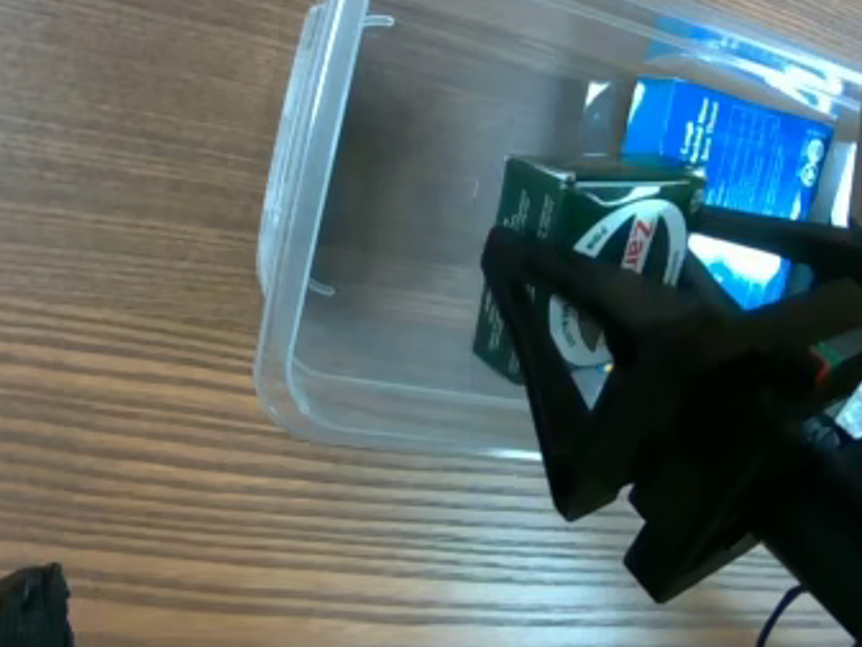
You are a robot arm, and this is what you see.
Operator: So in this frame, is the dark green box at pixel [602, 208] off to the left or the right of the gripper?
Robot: Right.
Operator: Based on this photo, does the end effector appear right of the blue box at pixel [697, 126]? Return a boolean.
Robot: False
